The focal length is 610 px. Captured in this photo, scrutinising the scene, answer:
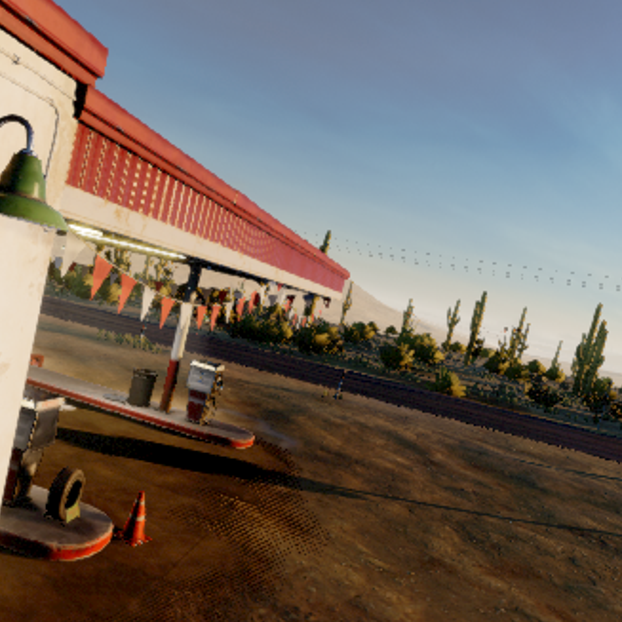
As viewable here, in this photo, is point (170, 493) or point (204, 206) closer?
point (204, 206)

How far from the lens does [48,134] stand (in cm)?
348

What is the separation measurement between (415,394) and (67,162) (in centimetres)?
2709

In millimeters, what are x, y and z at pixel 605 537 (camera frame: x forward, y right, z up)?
(13894, 6429, -5057)

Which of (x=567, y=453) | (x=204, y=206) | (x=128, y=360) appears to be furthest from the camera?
(x=567, y=453)

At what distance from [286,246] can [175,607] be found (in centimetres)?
544

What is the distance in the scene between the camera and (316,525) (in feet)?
34.9

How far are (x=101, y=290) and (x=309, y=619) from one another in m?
35.7

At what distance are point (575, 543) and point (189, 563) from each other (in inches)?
350

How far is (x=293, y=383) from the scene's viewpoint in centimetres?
2456

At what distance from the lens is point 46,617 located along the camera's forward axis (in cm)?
594

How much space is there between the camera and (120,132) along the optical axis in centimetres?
410

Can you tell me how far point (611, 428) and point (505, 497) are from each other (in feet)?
73.0

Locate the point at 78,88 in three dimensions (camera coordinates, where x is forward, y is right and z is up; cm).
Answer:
(363, -142, 133)

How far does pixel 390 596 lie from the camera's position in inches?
338

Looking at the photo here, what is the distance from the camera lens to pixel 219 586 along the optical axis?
7631 millimetres

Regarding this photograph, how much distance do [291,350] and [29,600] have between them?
30.4 meters

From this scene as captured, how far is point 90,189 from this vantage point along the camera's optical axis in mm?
4051

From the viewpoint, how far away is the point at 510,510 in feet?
47.3

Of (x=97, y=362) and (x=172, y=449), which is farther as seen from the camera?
(x=97, y=362)

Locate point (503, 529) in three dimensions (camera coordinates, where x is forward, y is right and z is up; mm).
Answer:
(12859, 3919, -4590)

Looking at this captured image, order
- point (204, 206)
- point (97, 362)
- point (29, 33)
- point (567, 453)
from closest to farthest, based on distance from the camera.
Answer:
point (29, 33)
point (204, 206)
point (97, 362)
point (567, 453)

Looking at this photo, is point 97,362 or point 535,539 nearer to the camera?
point 535,539
